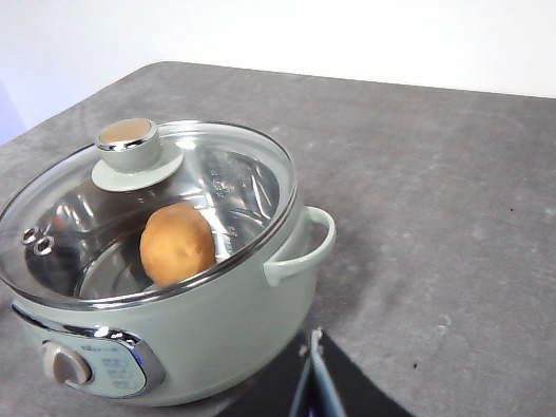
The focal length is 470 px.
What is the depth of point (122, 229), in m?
0.454
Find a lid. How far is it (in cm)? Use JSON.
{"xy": [65, 237], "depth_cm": 41.4}
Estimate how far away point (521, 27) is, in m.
0.674
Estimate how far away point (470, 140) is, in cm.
64.8
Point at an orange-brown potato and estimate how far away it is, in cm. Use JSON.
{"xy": [175, 242], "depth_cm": 39.3}
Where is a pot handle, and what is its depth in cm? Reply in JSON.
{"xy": [276, 269], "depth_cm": 33.5}
